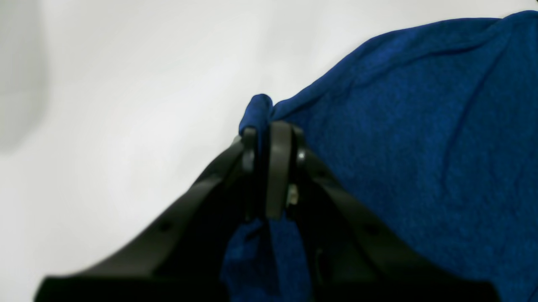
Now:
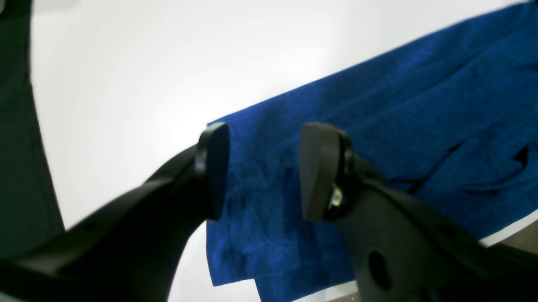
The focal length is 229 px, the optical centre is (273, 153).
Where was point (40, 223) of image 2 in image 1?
out of view
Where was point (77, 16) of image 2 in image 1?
[22, 157]
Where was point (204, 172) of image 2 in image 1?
on the gripper
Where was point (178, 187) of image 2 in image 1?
on the gripper
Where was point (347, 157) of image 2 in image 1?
on the gripper
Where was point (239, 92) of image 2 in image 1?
out of view
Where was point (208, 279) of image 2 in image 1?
out of view
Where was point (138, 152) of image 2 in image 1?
out of view
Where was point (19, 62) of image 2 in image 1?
out of view
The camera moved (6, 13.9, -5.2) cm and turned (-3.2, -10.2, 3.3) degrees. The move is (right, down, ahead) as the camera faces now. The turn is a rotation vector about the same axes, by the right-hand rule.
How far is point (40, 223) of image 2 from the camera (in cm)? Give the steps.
Match in image 1: out of view, so can't triangulate
Depth by eye ~ 21.1 cm
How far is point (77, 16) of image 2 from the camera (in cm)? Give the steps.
Match in image 1: (22, 157)
Lens distortion: too large to triangulate
Depth by eye ~ 22.4 cm
